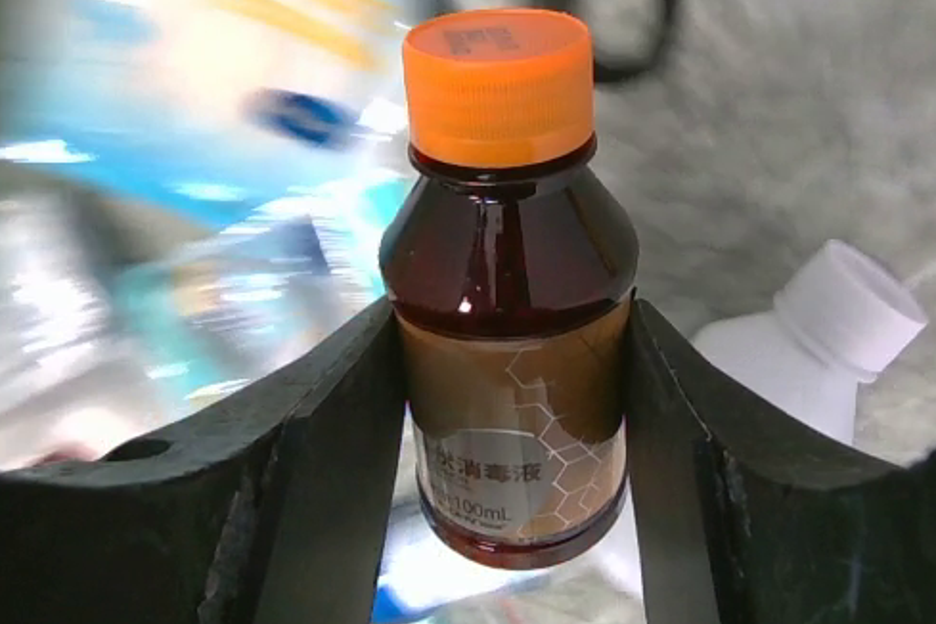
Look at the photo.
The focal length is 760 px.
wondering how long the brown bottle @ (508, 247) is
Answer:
9.8cm.
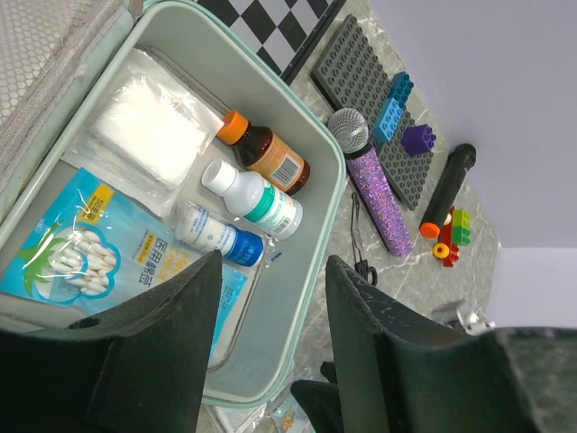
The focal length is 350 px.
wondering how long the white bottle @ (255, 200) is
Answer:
10.6cm.
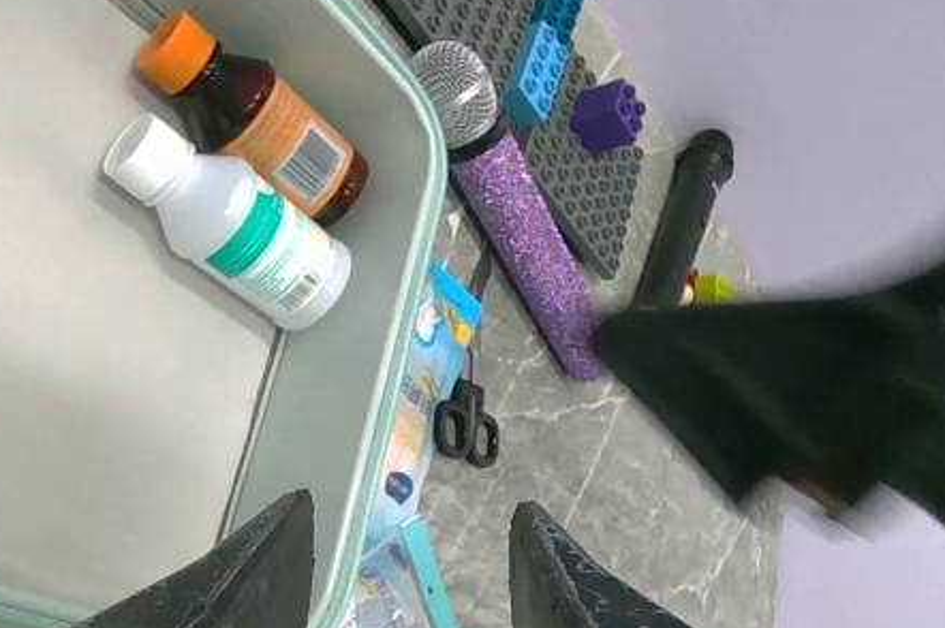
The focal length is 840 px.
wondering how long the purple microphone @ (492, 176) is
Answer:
24.1cm.
